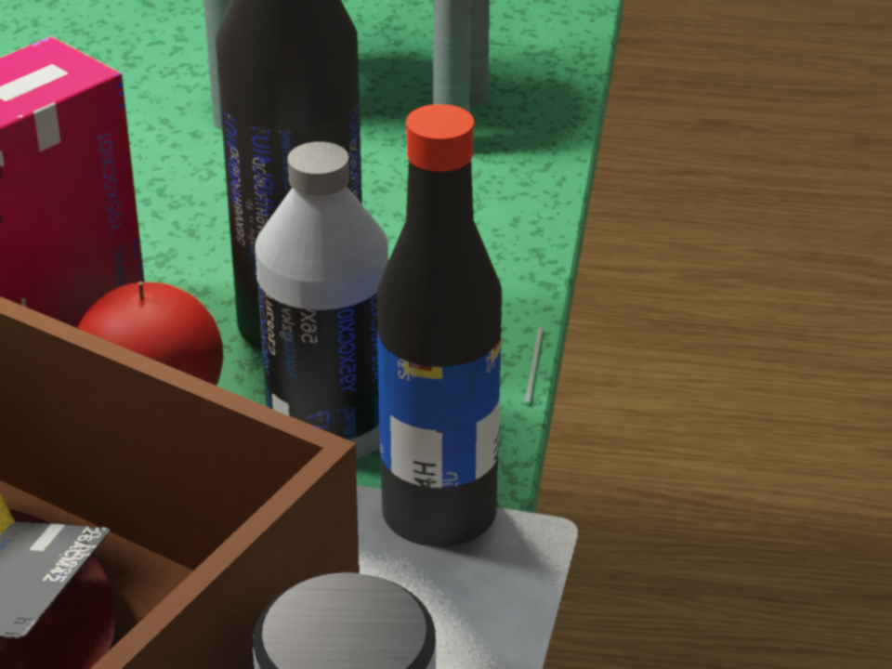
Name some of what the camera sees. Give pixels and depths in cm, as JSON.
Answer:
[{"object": "card", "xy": [39, 569], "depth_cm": 88.1}, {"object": "bottle", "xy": [322, 300], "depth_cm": 96.5}]

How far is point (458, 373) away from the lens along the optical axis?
2.986 feet

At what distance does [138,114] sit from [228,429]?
0.500m

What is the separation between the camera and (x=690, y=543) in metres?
2.252

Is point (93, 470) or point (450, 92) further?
point (450, 92)

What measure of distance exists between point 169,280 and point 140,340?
166 millimetres

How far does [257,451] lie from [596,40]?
25.00 inches

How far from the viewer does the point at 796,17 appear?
3.330 m

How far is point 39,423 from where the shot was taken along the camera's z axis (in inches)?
37.89

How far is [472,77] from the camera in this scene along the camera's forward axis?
1324mm

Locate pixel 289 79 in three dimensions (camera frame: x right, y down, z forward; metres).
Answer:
(-0.081, -0.133, 0.997)

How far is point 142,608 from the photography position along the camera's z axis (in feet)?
3.066

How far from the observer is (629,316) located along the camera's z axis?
261.6 cm

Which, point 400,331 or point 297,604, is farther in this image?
point 400,331

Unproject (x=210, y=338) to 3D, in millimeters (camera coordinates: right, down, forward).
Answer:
(-126, 2, 1028)

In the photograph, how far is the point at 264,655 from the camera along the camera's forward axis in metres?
0.764

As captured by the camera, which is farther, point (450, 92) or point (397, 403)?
point (450, 92)

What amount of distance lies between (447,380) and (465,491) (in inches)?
2.89
